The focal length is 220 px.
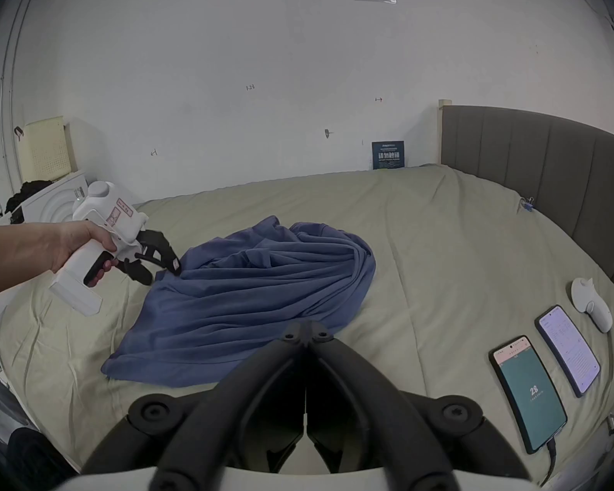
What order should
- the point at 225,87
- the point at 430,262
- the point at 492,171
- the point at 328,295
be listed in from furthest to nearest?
1. the point at 225,87
2. the point at 492,171
3. the point at 430,262
4. the point at 328,295

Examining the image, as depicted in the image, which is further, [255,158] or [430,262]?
[255,158]

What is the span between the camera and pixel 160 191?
3.645 feet

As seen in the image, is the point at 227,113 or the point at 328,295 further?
the point at 227,113

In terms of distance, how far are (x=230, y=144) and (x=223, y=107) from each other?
0.651ft

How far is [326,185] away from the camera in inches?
30.88

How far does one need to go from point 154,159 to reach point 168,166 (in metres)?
0.11

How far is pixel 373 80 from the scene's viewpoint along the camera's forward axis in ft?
2.66

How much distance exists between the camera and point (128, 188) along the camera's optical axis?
109.1 cm

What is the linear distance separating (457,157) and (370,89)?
1.692 ft

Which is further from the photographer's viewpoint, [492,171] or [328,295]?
[492,171]

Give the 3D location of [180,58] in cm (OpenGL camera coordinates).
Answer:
(-65.1, 93.8, -70.8)

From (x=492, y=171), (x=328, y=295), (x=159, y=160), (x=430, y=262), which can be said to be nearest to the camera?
(x=328, y=295)

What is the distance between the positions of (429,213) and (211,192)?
91.1 centimetres

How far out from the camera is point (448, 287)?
308mm

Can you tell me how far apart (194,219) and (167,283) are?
15.30 inches

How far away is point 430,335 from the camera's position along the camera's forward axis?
0.821 ft

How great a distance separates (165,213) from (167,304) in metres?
0.64

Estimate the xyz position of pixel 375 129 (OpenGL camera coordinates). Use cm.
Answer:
(33.8, 56.7, -94.4)

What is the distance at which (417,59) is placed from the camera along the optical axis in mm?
721

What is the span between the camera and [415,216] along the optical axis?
0.50m

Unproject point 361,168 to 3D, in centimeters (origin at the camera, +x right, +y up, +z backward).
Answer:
(28.2, 39.2, -105.4)

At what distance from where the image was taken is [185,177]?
1070 millimetres
